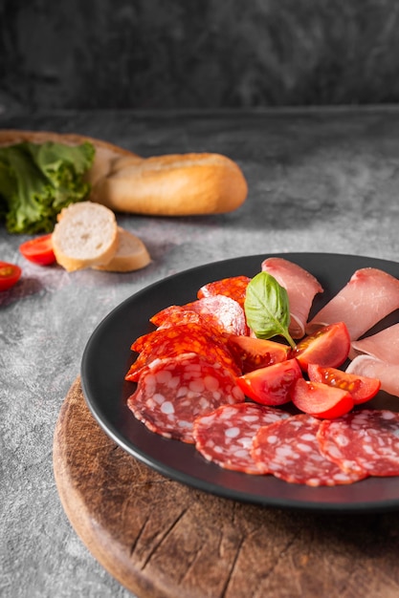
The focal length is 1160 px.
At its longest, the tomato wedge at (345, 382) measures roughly 2 in.
